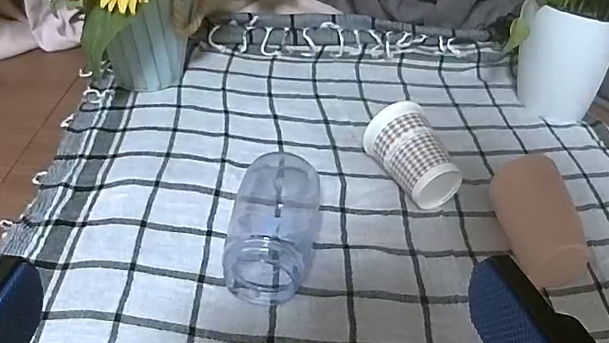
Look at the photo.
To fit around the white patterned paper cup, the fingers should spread 5.8 cm.
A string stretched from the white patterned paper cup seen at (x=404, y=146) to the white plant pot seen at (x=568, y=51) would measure 27.6 cm.
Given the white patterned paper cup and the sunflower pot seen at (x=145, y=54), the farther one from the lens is the sunflower pot.
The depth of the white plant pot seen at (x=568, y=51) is 55.5 cm.
